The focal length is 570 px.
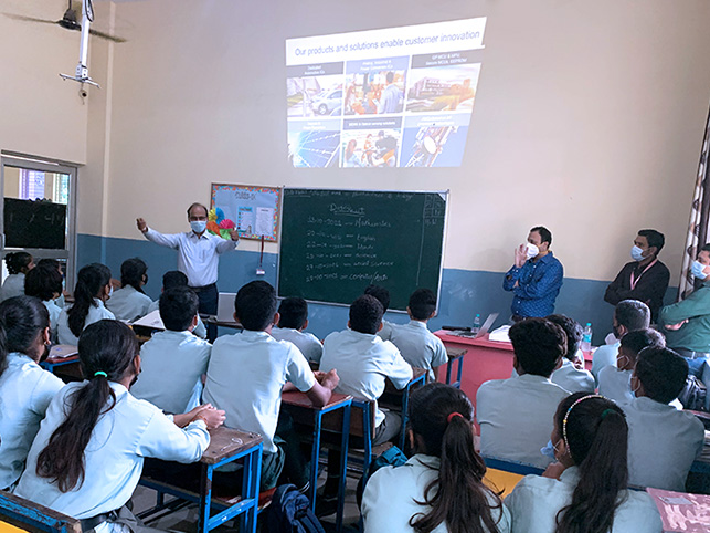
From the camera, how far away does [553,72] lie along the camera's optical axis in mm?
4759

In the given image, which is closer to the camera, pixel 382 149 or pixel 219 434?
pixel 219 434

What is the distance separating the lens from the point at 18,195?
6.35 meters

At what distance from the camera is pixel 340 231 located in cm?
563

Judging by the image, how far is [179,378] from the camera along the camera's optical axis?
2299 mm

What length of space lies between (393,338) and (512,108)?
2.63 m

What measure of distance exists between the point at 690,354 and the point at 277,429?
2.59 metres

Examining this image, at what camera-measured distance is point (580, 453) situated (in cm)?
139

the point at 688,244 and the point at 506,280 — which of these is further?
the point at 506,280

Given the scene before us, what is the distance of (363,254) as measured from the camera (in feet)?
18.1

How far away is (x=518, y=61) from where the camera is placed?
4.87m

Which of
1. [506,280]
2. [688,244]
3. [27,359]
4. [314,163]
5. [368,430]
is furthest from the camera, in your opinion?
[314,163]

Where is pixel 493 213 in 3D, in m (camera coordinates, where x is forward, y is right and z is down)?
(5.02, 1.22, -0.46)

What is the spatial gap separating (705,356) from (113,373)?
3374 millimetres

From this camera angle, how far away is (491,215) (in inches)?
198

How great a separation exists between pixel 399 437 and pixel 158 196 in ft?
15.5

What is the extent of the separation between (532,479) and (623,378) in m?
1.26

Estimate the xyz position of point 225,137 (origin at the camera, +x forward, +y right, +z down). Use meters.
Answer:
(6.20, -1.40, -1.40)

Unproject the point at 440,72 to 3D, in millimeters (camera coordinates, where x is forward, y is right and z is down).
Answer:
(5154, 771, -1756)

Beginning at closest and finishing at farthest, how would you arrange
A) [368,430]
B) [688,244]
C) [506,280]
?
[368,430]
[688,244]
[506,280]

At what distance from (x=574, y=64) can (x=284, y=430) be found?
3895 mm

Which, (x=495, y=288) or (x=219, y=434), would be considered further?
(x=495, y=288)

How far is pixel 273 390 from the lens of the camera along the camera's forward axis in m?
2.22
